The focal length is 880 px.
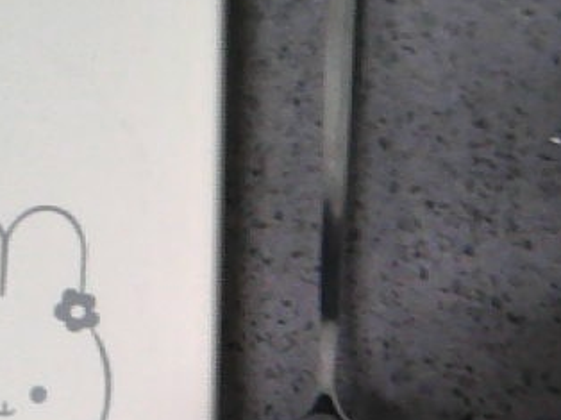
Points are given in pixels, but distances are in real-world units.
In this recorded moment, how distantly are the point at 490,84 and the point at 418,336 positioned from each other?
0.213 ft

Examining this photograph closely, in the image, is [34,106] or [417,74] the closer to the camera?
[417,74]

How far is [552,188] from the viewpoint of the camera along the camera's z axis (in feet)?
0.686

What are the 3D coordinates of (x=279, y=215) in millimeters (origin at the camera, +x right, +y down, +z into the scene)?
(0, 1, 224)

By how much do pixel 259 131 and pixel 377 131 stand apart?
3.1 cm

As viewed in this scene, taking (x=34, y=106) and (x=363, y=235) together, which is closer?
(x=363, y=235)

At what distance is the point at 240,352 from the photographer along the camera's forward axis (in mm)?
221

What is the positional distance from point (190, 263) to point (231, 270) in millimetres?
11

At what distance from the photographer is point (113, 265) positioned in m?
0.232

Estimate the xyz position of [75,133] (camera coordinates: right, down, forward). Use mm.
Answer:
(-54, -20, 241)

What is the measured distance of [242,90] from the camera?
0.764 feet

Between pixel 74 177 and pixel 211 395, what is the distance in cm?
7.2

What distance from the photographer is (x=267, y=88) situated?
0.231m

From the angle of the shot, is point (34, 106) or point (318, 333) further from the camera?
point (34, 106)

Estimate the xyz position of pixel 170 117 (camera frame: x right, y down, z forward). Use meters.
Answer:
(-0.028, -0.024, 0.235)

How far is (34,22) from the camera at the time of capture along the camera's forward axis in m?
0.249

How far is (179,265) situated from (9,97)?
0.221ft

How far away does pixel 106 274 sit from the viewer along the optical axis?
9.12 inches

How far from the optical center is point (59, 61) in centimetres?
24.5

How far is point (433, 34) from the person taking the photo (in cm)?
22.3
